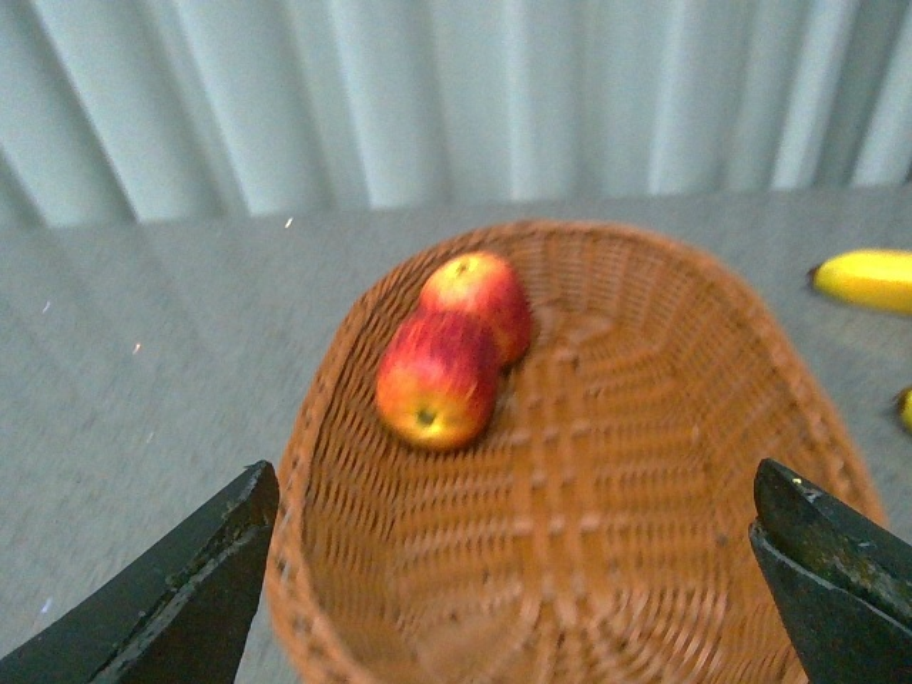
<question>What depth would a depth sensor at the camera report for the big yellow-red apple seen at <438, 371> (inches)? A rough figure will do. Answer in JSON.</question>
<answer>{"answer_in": 11}</answer>
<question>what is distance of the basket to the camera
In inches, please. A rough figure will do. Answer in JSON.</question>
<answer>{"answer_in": 10}</answer>
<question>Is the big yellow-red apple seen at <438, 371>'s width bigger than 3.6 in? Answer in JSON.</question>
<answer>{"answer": false}</answer>
